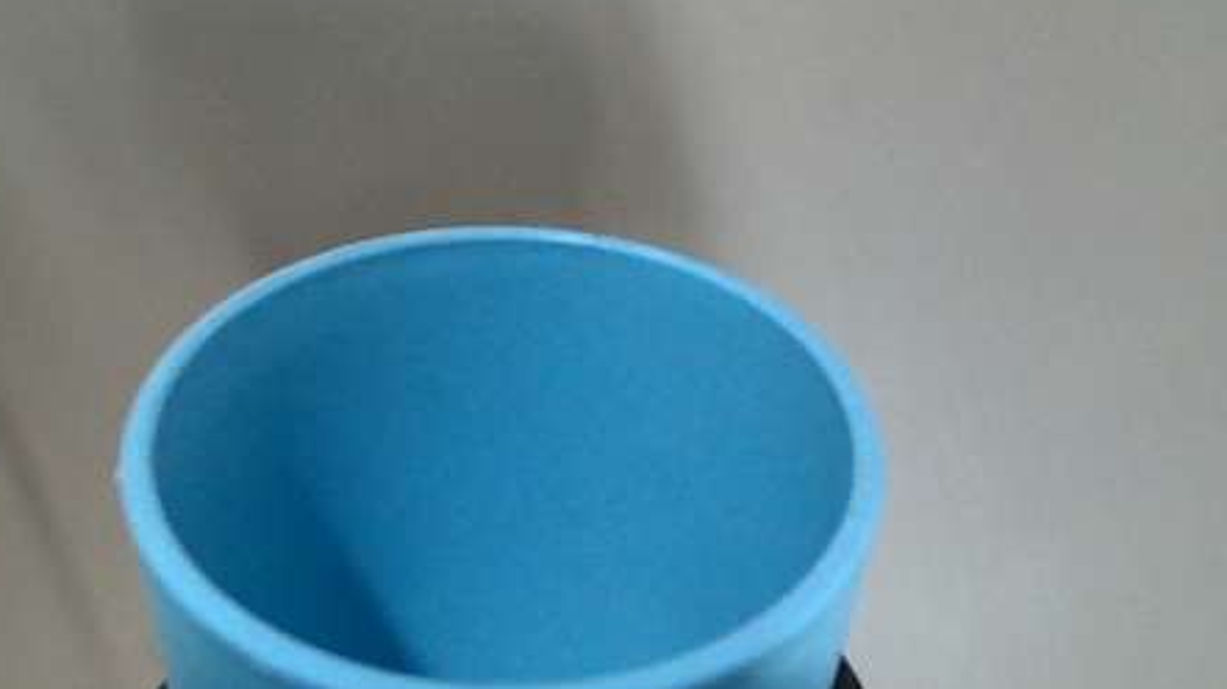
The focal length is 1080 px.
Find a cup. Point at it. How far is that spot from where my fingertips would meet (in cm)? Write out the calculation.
Where the fingertips would meet: at (519, 673), depth ≈ 16.4 cm
Cup: at (506, 507), depth ≈ 15.3 cm
Ahead = object depth − fingertip depth = 15.3 − 16.4 = -1.1 cm
Right of the fingertips ≈ -0.1 cm
Down from the fingertips ≈ -2.8 cm
Straight-line distance = √(ahead² + right² + down²) = √((-1.1)² + (-0.1)² + (-2.8)²) = 3.0 cm
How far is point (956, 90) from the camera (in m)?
0.248
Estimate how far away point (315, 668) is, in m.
0.085
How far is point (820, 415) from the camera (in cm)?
12.3
